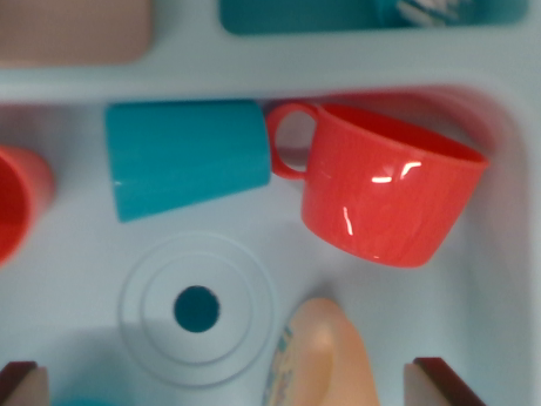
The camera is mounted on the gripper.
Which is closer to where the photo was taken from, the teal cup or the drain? The teal cup
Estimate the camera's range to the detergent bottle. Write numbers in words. Twenty-three centimetres
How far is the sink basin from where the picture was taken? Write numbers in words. Twenty-seven centimetres
